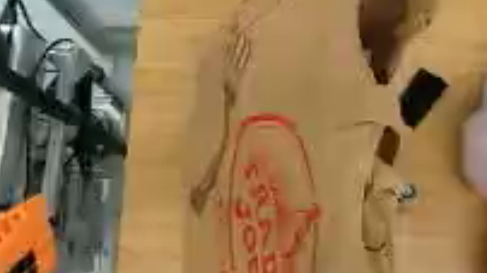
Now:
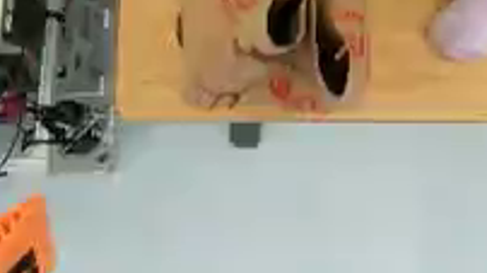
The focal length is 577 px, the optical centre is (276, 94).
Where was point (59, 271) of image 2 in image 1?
out of view
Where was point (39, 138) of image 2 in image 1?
out of view
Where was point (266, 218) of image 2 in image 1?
out of view
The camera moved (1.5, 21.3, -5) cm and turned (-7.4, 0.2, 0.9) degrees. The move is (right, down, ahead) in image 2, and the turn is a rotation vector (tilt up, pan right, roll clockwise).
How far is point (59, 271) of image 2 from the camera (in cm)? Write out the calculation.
Same point in image 1: out of view, so can't triangulate
Depth by eye ≈ 128.2 cm
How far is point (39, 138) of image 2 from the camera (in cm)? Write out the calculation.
Same point in image 1: out of view, so can't triangulate
Depth by eye ≈ 92.9 cm
